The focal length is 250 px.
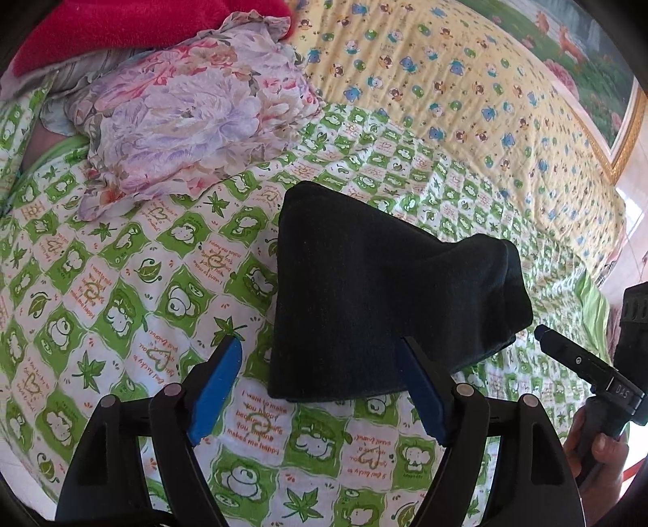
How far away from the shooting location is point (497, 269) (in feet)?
0.625

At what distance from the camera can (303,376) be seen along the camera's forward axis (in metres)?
0.123

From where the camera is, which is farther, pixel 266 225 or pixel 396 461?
pixel 266 225

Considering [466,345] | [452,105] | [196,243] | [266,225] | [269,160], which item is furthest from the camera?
[452,105]

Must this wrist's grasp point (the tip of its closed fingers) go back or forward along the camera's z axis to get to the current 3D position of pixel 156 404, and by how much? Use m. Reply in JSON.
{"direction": "back", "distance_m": 0.072}

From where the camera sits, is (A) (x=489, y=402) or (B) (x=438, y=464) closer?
(A) (x=489, y=402)

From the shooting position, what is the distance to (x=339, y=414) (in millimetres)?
151

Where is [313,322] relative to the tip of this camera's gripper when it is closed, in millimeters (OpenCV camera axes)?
(-2, -7, 5)

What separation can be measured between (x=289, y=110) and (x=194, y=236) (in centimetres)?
29.1

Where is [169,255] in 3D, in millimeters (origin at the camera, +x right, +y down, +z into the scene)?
(-120, -13, 175)

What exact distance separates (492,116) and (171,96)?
1.933 feet

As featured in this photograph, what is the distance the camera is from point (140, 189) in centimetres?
19.4

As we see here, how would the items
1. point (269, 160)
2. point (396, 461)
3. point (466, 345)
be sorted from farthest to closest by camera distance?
point (269, 160)
point (466, 345)
point (396, 461)

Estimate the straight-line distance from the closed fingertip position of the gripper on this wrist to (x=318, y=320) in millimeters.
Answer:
10

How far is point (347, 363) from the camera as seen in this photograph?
0.131 metres

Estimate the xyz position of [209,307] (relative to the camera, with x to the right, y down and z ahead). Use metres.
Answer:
(-0.079, 0.026, 0.168)

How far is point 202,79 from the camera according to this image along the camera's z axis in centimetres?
23.1

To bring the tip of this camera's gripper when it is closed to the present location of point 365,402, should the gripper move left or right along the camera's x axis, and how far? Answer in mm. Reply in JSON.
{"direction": "right", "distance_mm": 35}

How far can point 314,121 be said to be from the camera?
40.0 cm

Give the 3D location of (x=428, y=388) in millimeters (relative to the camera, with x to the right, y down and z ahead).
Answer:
(39, 42, 76)

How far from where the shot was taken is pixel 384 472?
12.9 cm

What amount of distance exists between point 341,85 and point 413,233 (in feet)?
1.351

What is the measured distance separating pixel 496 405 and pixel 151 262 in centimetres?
22.6

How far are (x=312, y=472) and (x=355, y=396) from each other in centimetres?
6.1

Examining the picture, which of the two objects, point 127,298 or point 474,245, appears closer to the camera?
point 127,298

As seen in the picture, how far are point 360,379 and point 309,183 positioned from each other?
0.148 metres

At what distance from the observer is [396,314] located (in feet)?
0.509
